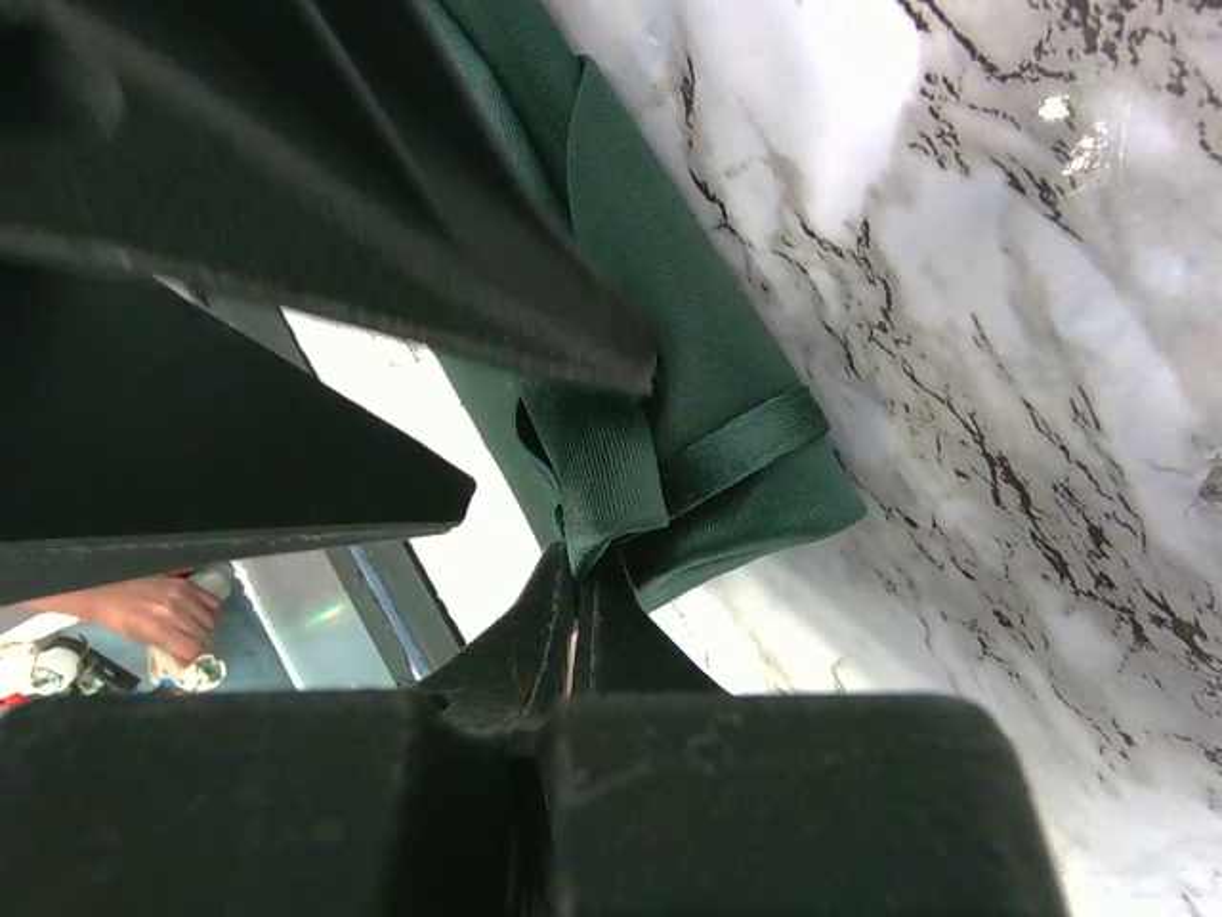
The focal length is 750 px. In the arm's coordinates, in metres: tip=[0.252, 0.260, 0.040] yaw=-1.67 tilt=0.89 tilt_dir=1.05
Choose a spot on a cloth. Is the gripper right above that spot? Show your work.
Cloth: at (707, 476)
Going straight down, the gripper lands at: (679, 508)
Offset right in the picture ≈ 0.029 m
Offset up in the picture ≈ 0.033 m
Picture right, in the arm's axes = (cos(yaw), sin(yaw)) = (cos(-1.67), sin(-1.67)) = (-0.099, -0.995)
Picture up, in the arm's axes = (-sin(yaw), cos(yaw)) = (0.995, -0.099)
Move = offset right * picture right + offset up * picture up = 0.029 * (-0.099, -0.995) + 0.033 * (0.995, -0.099) = (0.030, -0.032) m
New position = tip + move = (0.252, 0.260) + (0.030, -0.032) = (0.282, 0.228) m
Distance to move = sqrt(0.030^2 + (-0.032)^2) = 0.044 m
Lined up (within 0.02 m)? 0.044 >= 0.02, so no
